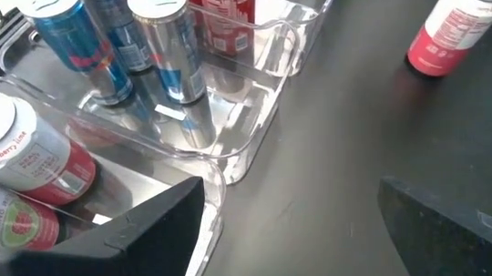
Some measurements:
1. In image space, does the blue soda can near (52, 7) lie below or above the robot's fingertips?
The blue soda can near (52, 7) appears above the robot's fingertips in the picture.
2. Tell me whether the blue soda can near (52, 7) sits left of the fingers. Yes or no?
Yes.
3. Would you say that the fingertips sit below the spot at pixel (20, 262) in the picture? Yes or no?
No.
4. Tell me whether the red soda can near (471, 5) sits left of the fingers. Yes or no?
No.
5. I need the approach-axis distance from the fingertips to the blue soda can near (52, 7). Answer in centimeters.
Roughly 18.1cm ahead of the tips.
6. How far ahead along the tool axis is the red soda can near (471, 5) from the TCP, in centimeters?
25.0cm along the approach axis.
